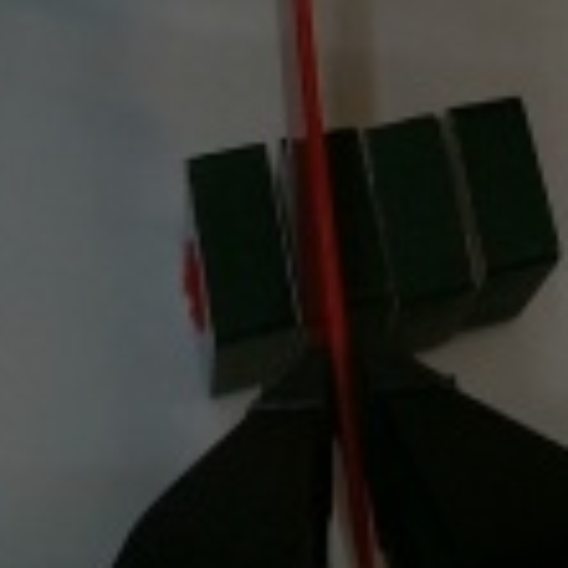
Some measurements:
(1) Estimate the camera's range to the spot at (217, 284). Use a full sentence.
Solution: Measured from the camera, the spot at (217, 284) is 0.162 m away.
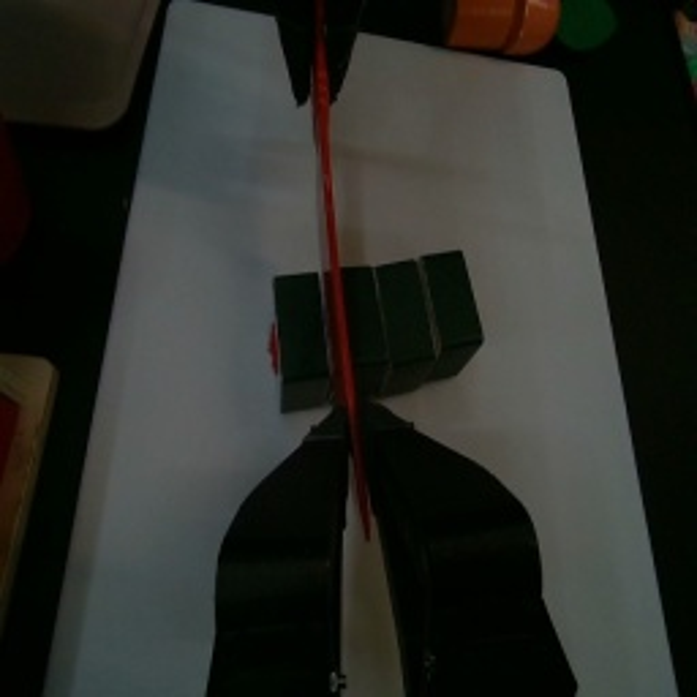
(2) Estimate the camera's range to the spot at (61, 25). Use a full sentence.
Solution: Measured from the camera, the spot at (61, 25) is 0.219 m away.
